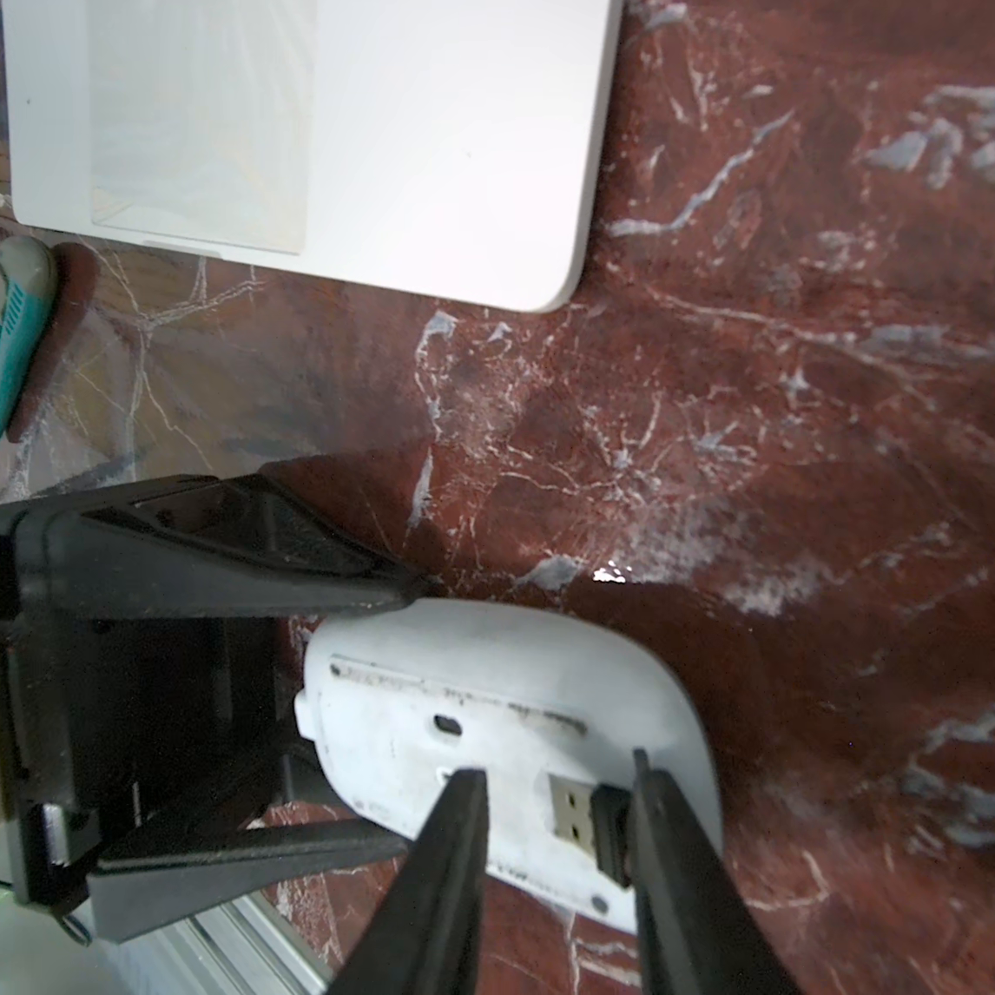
<question>Before approaching the laptop, how far must I move horizontally and vertically to be lined up?</question>
<answer>6.2 centimeters to the left, 9.6 centimeters up</answer>
<question>How far should the end effector advance along its axis to be level with the laptop?</question>
<answer>about 10.9 centimeters</answer>
